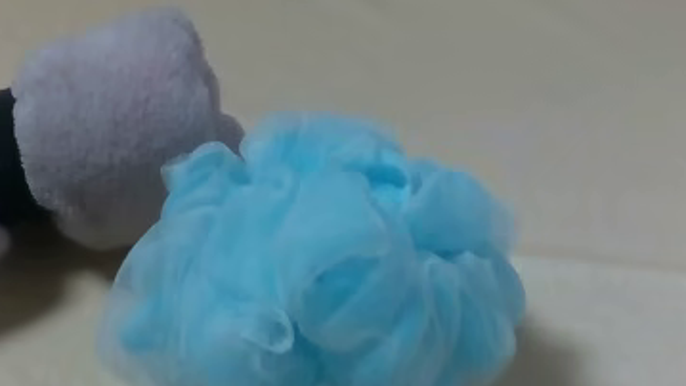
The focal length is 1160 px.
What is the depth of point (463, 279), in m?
0.39
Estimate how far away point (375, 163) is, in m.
0.40
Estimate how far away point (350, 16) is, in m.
0.64
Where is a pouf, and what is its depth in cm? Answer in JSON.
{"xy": [318, 297], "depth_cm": 35.7}
